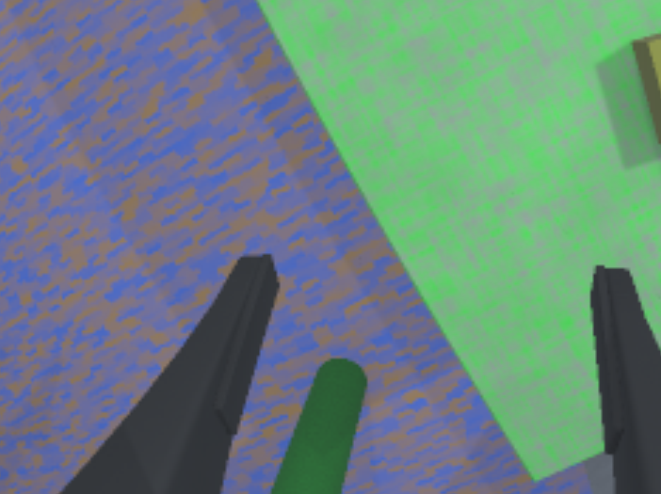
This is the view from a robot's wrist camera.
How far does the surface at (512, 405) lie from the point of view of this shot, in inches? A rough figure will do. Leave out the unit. 16
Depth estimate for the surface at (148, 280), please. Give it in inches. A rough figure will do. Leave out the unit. 47
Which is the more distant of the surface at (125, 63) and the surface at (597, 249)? surface at (125, 63)
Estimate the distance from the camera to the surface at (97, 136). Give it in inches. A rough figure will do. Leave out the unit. 45
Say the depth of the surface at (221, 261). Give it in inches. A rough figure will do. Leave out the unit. 46
